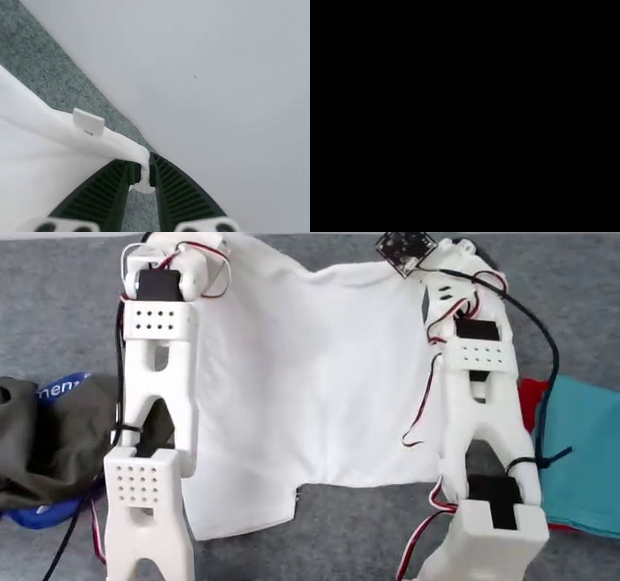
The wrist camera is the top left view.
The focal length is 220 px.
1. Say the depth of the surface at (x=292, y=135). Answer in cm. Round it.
30 cm
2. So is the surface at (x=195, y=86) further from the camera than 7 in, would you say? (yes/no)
yes
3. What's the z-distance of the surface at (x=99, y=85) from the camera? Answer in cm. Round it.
31 cm
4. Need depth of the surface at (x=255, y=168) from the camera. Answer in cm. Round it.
36 cm
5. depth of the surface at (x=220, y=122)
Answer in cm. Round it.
32 cm
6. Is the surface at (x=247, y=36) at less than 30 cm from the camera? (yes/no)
yes
